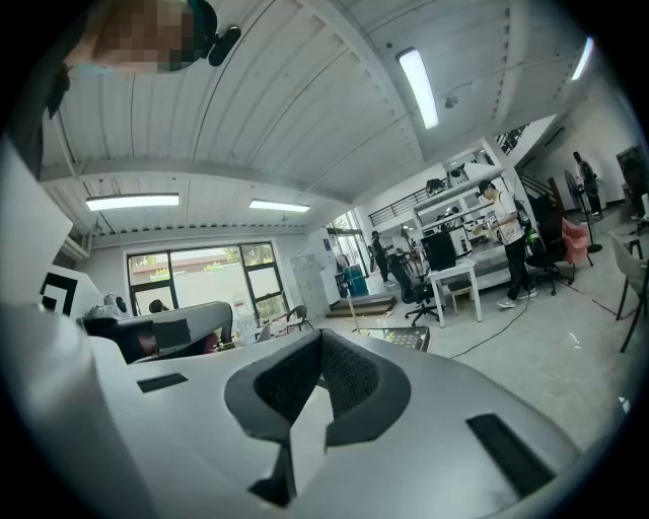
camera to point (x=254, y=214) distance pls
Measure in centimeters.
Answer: 309.9 cm
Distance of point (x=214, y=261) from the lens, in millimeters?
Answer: 3134 mm
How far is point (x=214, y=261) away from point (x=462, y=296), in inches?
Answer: 205.0 in
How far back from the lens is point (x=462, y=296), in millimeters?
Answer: 2164 mm
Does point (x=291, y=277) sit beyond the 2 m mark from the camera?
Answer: Yes
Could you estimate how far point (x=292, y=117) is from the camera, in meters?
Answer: 1.299 m
